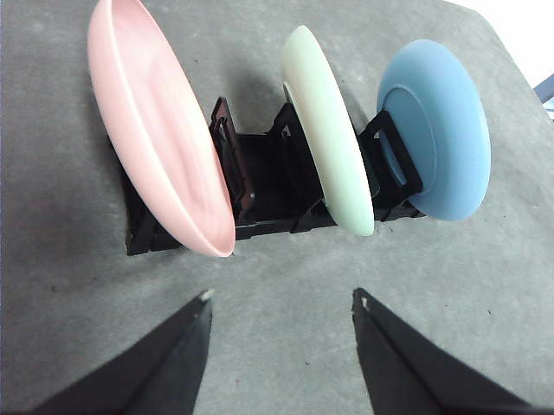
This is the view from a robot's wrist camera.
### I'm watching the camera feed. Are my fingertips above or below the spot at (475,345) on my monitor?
above

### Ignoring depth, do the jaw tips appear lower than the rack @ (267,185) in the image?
yes

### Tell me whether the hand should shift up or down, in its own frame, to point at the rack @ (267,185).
down

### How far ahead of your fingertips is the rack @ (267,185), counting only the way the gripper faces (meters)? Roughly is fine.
approximately 0.29 m

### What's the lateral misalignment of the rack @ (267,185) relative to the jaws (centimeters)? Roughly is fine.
2 cm to the left

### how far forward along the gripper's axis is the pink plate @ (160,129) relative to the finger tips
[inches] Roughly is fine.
approximately 8 in

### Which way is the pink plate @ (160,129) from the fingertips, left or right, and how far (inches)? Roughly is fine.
4 in to the left

